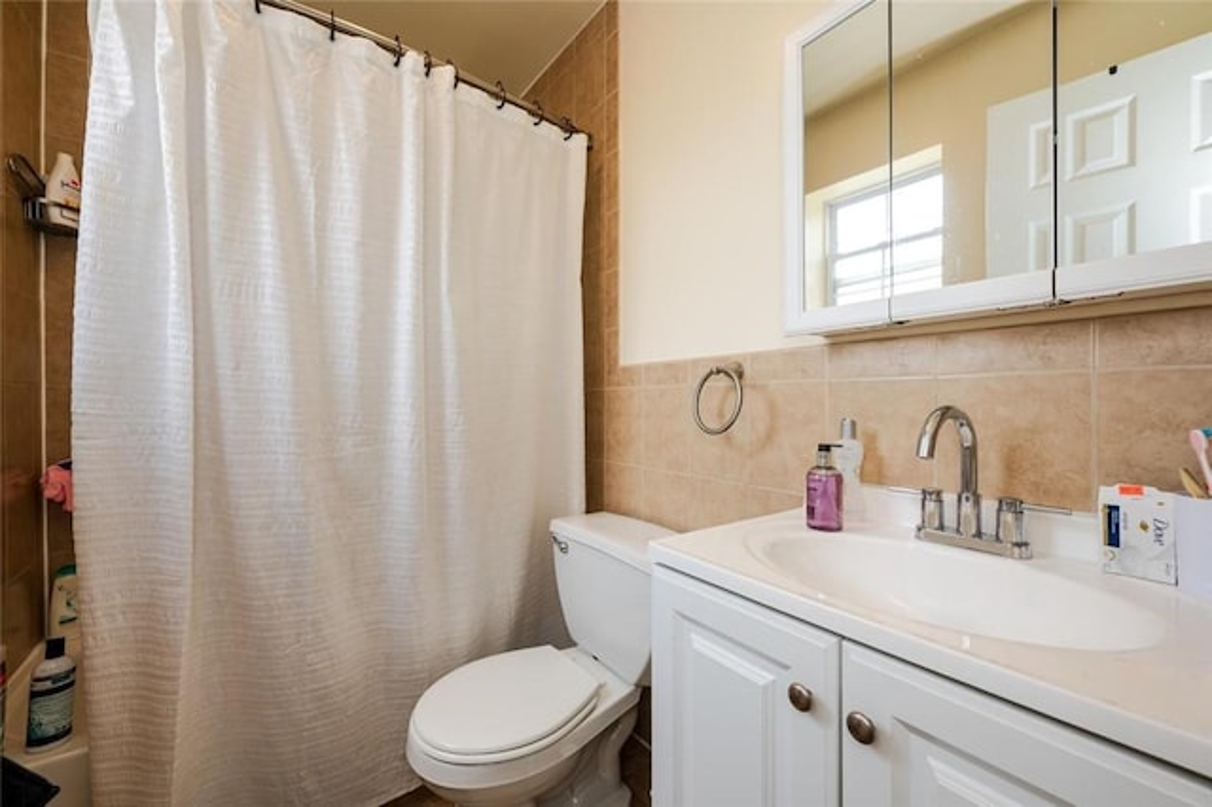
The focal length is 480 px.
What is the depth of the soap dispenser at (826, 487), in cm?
86.6
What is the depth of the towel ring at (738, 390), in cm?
115.6
